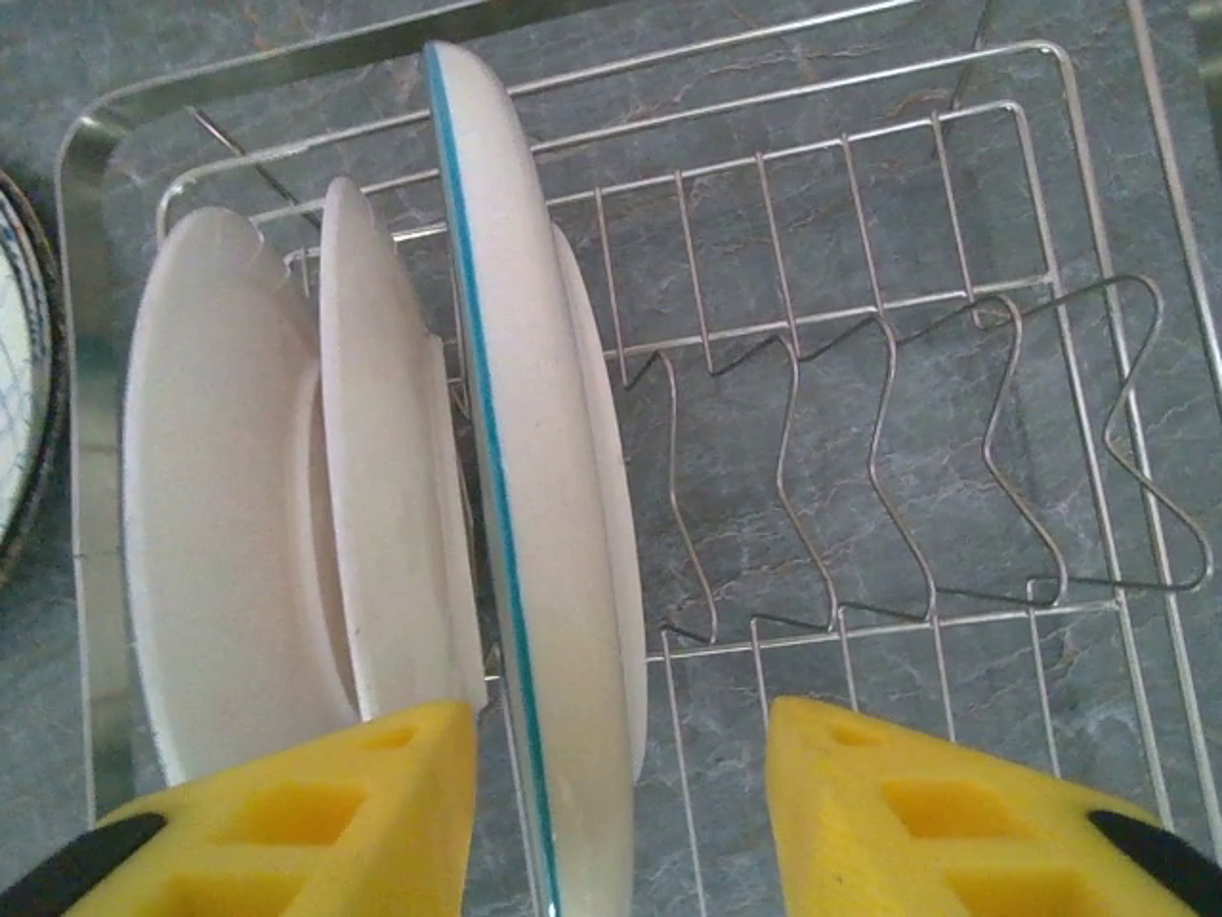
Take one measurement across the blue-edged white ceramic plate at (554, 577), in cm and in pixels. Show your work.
Physical size ≈ 1.4 cm
Opposite edges: (483, 485), (599, 470)
Apparent size = √((599 - 483)² + (485 - 470)²) = 117 px
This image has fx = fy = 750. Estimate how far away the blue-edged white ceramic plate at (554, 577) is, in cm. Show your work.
Distance from the camera = focal length · physical size / apparent size = 750 · 1.4 / 117 = 9.0 cm
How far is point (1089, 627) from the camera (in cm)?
26.1
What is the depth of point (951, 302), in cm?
27.6
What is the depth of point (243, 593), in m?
0.133
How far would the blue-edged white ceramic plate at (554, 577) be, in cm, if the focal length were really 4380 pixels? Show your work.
Distance from the camera = focal length · physical size / apparent size = 4380 · 1.4 / 117 = 52.4 cm
